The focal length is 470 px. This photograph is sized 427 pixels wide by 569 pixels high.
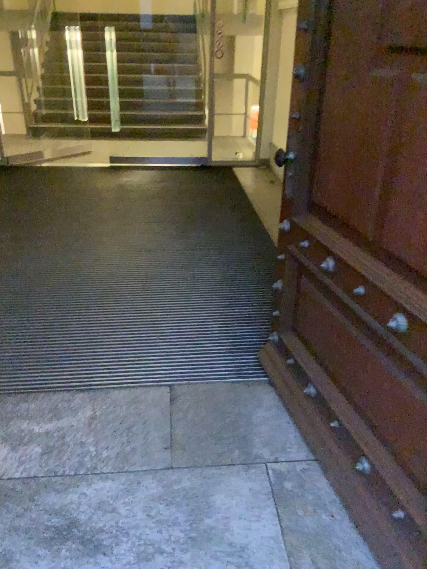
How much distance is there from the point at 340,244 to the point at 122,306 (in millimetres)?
1611

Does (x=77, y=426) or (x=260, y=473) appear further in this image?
(x=77, y=426)

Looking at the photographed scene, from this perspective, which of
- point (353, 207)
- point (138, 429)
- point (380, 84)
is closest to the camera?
point (380, 84)

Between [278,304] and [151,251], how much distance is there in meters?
1.58

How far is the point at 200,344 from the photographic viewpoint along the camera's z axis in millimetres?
2547

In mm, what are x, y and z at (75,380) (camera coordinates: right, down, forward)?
(-656, 488, 2262)

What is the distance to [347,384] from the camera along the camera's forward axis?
5.71 feet

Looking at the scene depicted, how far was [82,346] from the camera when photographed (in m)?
2.51

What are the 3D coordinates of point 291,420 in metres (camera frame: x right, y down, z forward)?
(0.34, 0.62, 2.05)

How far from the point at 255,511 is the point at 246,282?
68.1 inches

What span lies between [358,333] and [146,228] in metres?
2.68

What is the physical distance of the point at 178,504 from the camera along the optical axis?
1.68 metres

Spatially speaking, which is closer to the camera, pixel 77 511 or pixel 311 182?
pixel 77 511

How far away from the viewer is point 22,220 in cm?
413

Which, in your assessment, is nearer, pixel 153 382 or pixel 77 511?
pixel 77 511

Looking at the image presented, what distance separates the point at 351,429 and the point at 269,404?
512mm

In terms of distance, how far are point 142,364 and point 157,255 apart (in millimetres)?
1321

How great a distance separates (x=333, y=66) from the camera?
1.60 m

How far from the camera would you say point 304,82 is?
177 cm

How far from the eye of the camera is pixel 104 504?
1668 mm

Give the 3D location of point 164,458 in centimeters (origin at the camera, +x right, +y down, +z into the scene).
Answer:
(-19, 71, 186)

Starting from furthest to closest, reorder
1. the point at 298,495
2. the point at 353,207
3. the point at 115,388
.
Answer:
1. the point at 115,388
2. the point at 298,495
3. the point at 353,207

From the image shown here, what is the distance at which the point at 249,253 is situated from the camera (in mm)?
3609
